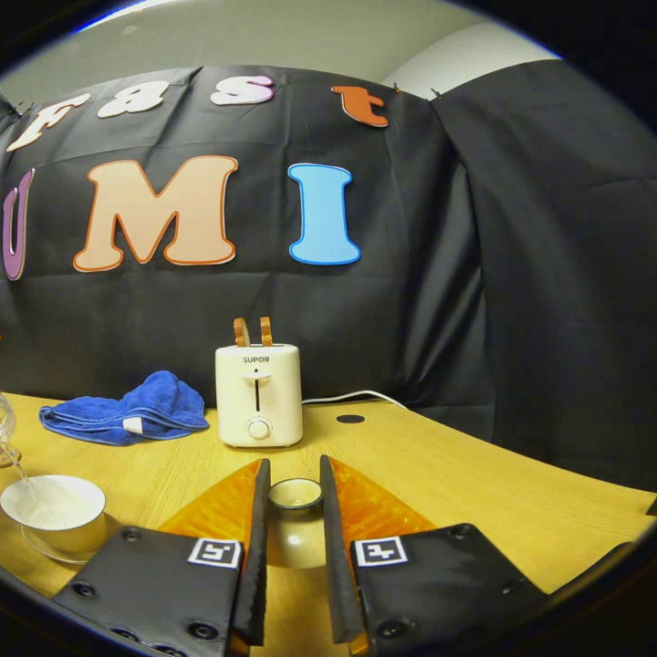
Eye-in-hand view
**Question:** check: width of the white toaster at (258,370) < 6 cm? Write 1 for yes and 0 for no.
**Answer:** 0

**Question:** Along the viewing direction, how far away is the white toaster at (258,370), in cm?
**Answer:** about 43.3 cm

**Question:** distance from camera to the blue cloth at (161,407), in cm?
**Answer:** about 50.0 cm

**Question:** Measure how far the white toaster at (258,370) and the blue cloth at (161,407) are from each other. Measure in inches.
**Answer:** about 9.1 in

